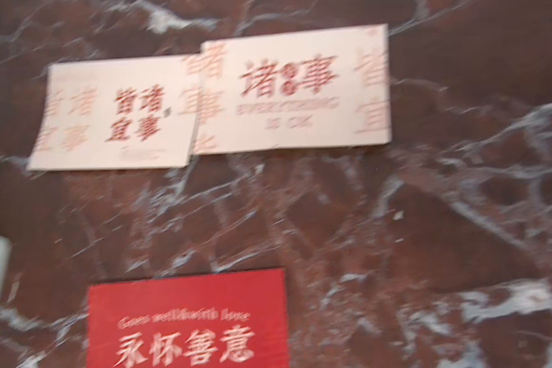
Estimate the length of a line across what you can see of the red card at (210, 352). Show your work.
Physical size ≈ 14.2 cm
Edges: (87, 356), (287, 351)
Apparent size = √((287 - 87)² + (356 - 351)²) = 200 px
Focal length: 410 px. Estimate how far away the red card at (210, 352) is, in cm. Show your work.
Depth = focal length · physical size / apparent size = 410 · 14.2 / 200 = 29.1 cm
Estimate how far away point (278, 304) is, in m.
0.274
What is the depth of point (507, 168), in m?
0.267
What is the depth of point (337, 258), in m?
0.274
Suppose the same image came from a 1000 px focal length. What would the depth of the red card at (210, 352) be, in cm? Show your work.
Depth = focal length · physical size / apparent size = 1000 · 14.2 / 200 = 71.0 cm
